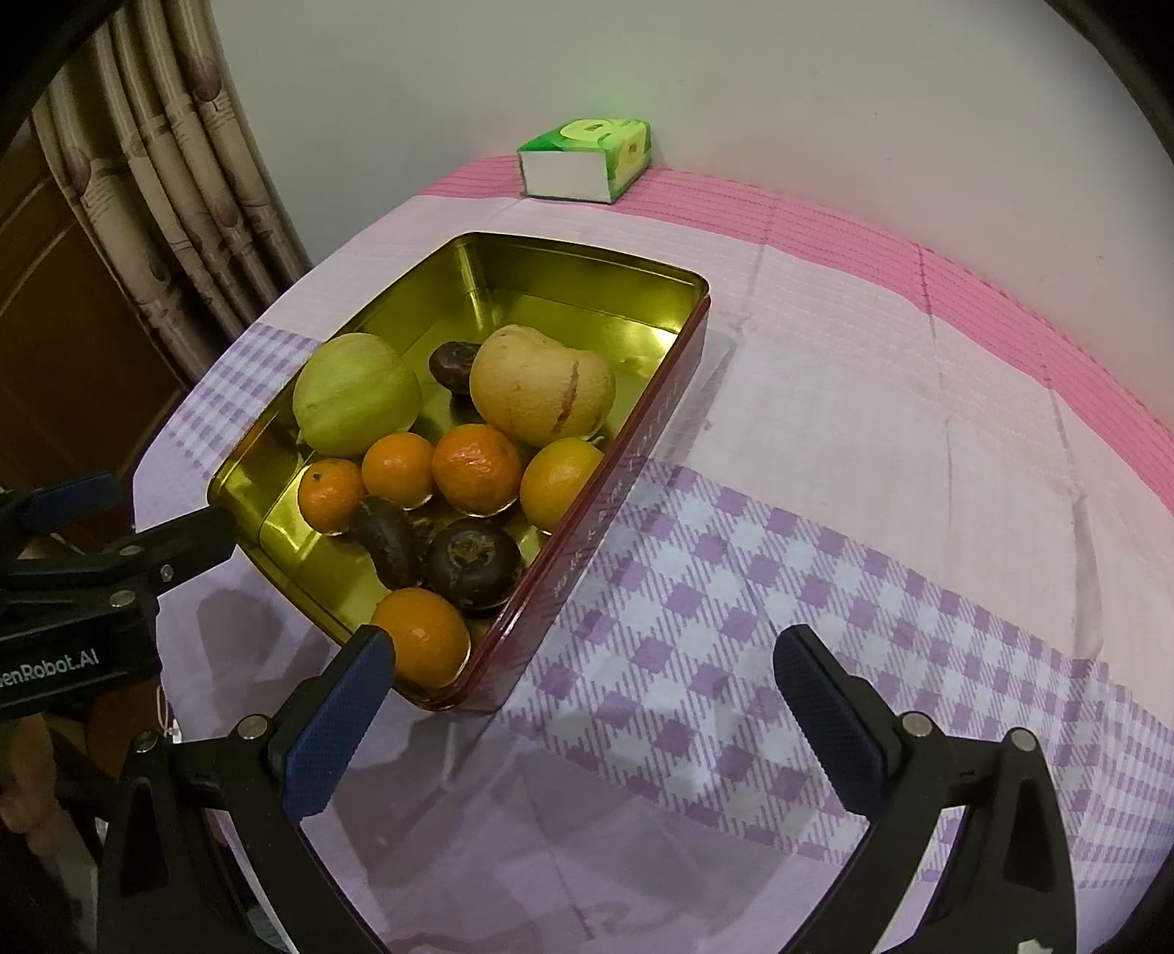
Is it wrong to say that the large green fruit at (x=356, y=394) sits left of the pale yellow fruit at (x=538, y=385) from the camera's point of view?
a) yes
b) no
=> b)
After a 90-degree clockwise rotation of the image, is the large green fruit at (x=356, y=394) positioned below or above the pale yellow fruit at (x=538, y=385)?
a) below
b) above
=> b)
